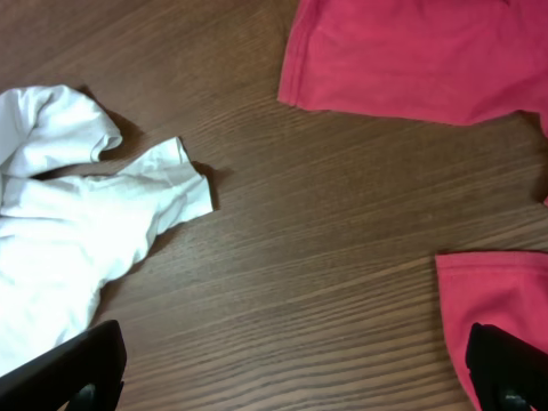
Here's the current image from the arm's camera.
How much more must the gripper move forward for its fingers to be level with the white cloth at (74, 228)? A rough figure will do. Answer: 8 in along the approach axis.
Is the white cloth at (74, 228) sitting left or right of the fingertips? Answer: That's left.
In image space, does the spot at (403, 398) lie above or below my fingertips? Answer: In the photo, the spot at (403, 398) is below the fingertips.
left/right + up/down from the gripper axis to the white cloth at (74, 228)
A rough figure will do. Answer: The gripper should go 8 in to the left and 3 in down.
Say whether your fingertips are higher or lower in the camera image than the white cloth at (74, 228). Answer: The fingertips are lower in the camera image.
